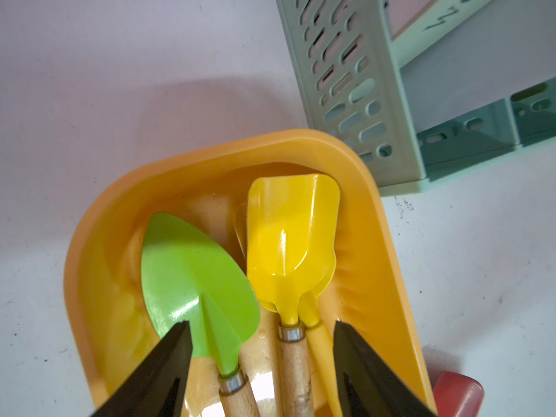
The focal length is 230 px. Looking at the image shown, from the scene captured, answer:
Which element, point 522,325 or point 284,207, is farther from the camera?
point 522,325

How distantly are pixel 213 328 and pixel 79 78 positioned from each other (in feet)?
0.596

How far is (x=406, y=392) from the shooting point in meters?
0.065

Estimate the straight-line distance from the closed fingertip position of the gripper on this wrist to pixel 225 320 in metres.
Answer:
0.069

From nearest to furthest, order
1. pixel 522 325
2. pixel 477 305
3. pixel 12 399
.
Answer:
pixel 12 399
pixel 477 305
pixel 522 325

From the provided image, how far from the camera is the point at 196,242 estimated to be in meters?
0.141

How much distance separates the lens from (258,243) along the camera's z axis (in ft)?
0.501

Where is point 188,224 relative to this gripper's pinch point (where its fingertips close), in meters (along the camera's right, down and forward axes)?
(-0.048, -0.040, 0.042)

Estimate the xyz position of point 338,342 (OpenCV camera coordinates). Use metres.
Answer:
(0.023, 0.047, 0.091)

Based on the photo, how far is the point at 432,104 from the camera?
0.512ft

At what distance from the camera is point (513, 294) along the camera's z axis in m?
0.291

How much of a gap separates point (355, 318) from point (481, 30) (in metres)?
0.183

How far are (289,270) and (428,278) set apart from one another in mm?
164

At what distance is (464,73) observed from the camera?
0.446ft

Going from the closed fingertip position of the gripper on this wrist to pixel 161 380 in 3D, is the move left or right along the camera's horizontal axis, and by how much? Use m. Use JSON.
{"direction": "left", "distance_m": 0.027}

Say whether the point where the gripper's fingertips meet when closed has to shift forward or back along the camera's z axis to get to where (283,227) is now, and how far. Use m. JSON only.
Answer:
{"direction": "forward", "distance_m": 0.061}

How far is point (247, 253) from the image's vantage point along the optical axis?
0.501 ft

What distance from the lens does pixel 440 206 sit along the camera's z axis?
0.842 ft

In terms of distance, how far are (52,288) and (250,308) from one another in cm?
12.6

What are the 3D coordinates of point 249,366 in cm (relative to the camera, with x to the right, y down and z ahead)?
(-2.2, 11.1, 17.5)

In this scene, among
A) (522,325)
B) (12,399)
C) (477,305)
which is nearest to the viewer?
(12,399)

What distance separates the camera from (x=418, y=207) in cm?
24.6

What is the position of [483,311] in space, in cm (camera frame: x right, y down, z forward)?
(22.0, 10.4, 27.2)

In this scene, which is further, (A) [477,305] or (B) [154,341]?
(A) [477,305]

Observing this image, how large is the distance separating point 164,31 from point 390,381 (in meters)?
0.227

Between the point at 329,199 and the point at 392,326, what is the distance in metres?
0.086

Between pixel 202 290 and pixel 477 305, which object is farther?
pixel 477 305
